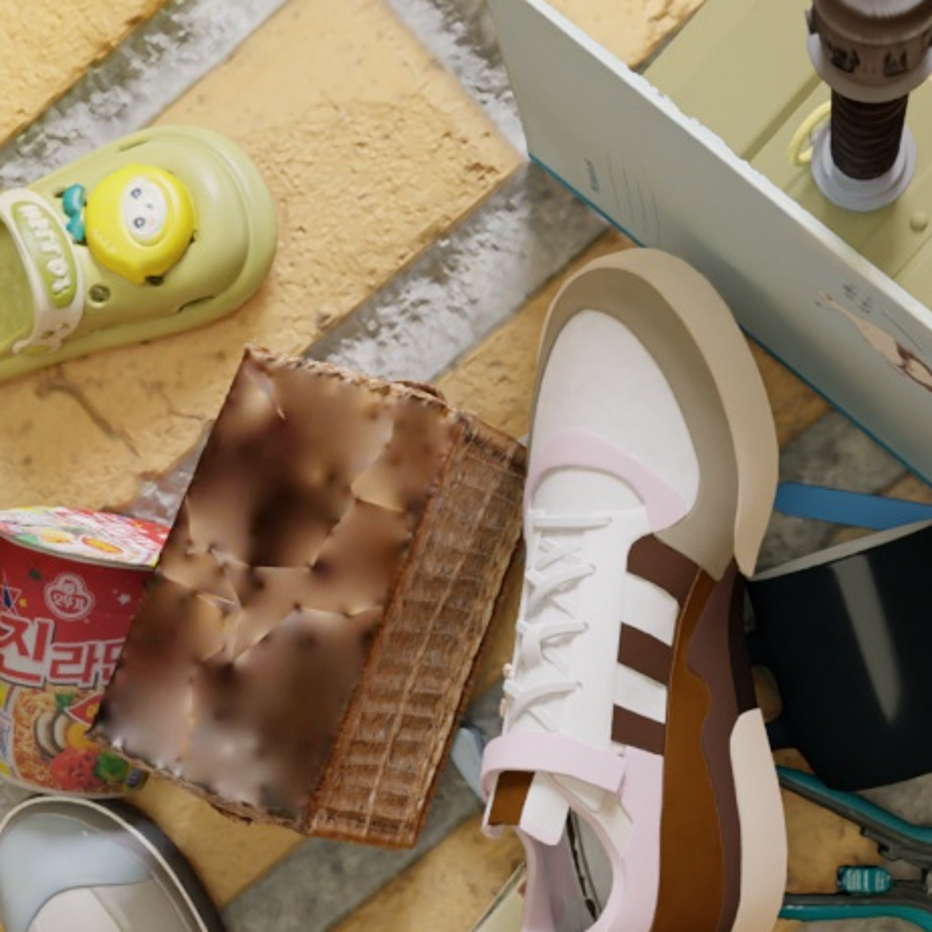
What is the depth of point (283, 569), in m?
0.715
